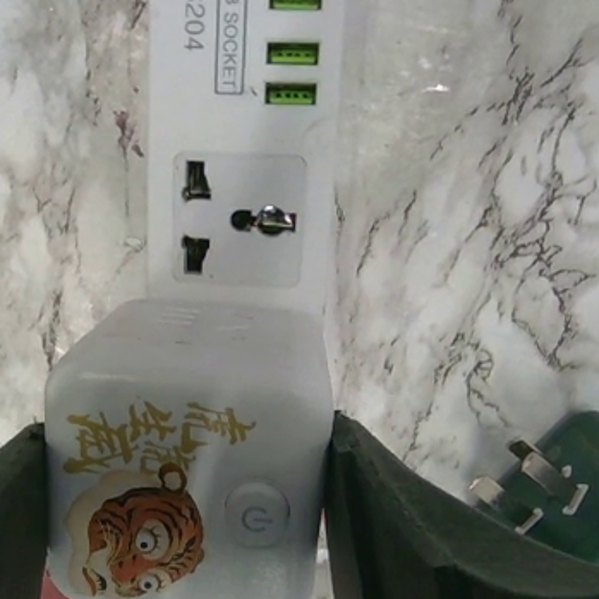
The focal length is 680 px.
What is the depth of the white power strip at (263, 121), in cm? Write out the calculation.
Actual span ≈ 5.5 cm
Edges: (150, 121), (335, 122)
Span in pixels = √((335 - 150)² + (122 - 121)²) = 185 px
Depth = focal length · actual span / span in pixels = 680 · 5.5 / 185 = 20.2 cm
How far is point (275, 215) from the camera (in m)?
0.204
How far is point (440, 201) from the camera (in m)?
0.199
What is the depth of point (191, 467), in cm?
12.7
